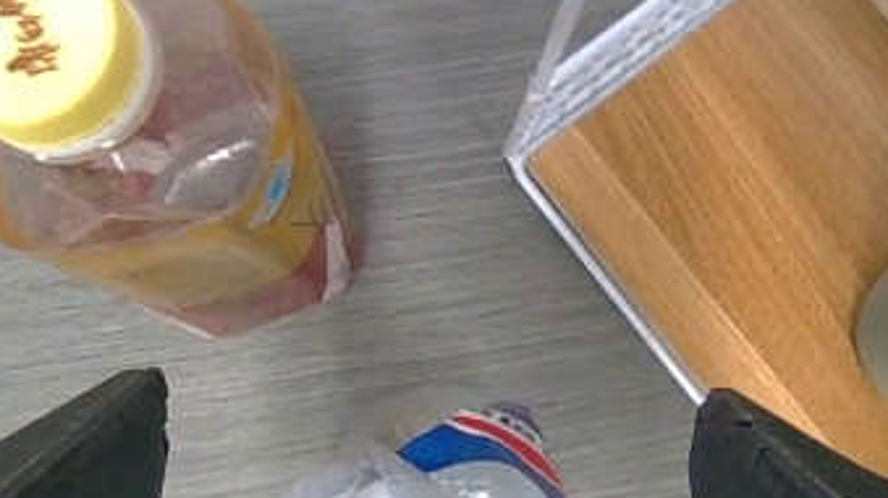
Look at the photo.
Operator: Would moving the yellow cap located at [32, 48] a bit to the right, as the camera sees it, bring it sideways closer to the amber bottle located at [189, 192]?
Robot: Yes
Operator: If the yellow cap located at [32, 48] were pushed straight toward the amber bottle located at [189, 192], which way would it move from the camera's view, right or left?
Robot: Right
